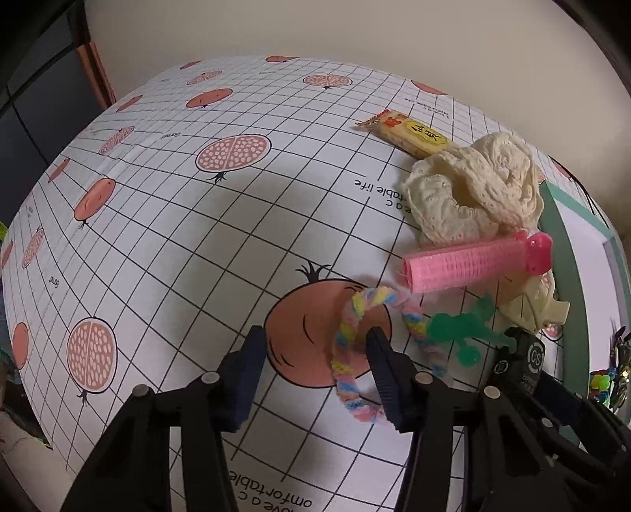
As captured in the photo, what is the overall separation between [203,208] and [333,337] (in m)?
0.131

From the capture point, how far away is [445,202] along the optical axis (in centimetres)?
13.4

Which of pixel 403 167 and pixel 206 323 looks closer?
pixel 206 323

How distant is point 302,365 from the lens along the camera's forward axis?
0.120 meters

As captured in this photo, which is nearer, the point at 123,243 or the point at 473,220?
the point at 473,220

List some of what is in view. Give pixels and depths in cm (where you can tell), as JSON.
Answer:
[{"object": "car", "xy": [524, 358]}, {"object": "pastel twisted pipe cleaner", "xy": [343, 342], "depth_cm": 12.3}]

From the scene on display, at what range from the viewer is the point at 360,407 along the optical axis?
0.359ft

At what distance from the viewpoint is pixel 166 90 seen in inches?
12.26

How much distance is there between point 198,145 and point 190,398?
0.772ft

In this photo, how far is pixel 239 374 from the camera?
0.249 ft

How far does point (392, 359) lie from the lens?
0.088 m

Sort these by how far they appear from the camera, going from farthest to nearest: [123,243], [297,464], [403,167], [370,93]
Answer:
[370,93], [403,167], [123,243], [297,464]

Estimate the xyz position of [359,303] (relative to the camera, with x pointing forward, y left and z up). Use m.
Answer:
(0.130, -0.024, -0.018)

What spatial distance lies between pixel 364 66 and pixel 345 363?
46.3cm

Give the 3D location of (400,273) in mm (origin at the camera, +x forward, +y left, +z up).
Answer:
(143, -53, -2)

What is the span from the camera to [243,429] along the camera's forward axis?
0.104 metres

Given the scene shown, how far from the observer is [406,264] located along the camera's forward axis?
122 mm

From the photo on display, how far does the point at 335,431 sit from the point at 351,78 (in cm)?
42.1
